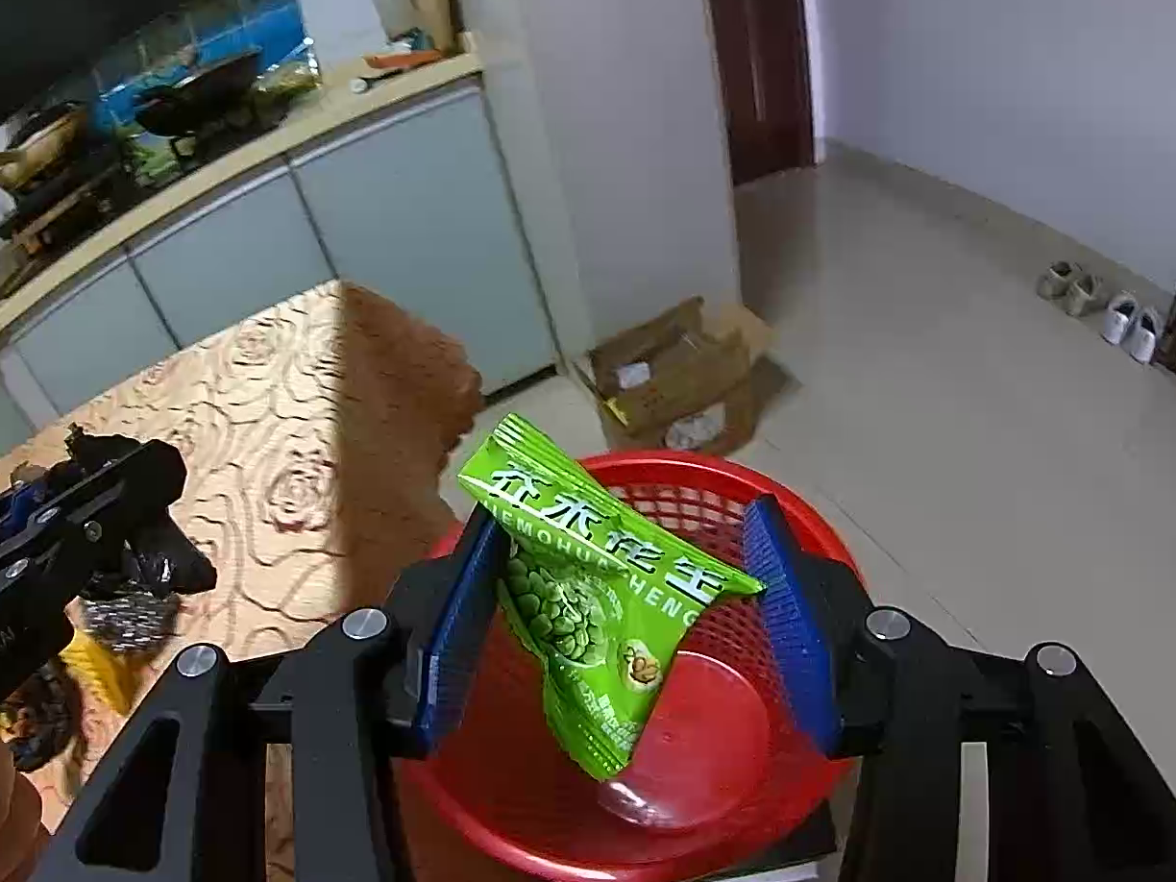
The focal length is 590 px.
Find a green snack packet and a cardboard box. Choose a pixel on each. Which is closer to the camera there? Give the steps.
Green snack packet: pixel (602, 593), depth ≈ 10.0 cm
Cardboard box: pixel (672, 380), depth ≈ 99.4 cm
Compare the depths: 10.0 < 99.4
Closer: green snack packet
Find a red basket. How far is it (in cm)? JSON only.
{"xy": [501, 779], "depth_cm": 22.5}
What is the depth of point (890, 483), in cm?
101.9
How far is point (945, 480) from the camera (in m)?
0.995
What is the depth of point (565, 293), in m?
1.116
